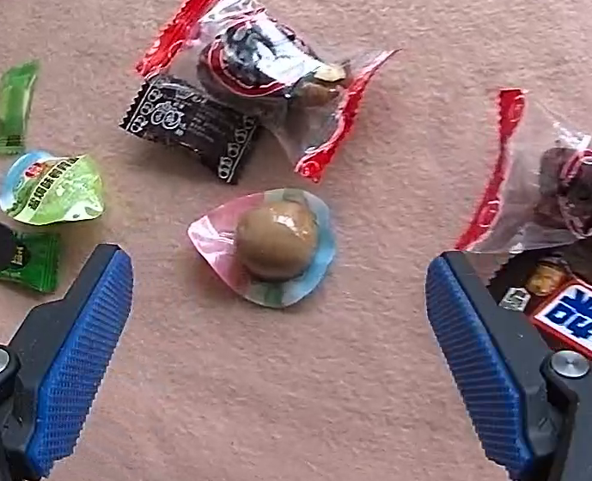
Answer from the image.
Q1. What's the range from the camera to the spot at pixel [51, 403]? In centimeters, please.
A1. 7.4 cm.

Q2. Camera-to-spot at pixel [521, 134] range? In centimeters, please.
A2. About 15.1 cm from the camera.

Q3. What's the distance from my viewpoint to the spot at pixel [184, 261]? In centimeters, please.
A3. Somewhere near 19.0 cm.

Q4. the depth at the spot at pixel [118, 69]? In centimeters, please.
A4. It's roughly 21.1 cm from the lens.

Q5. From where this photo was taken, how far away is the spot at pixel [363, 372]? In centimeters, please.
A5. 16.9 cm or so.

Q6. What is the Euclidean distance between the spot at pixel [327, 287] and the spot at pixel [51, 403]? In centimeters, please.
A6. Roughly 11.3 cm in a straight line.

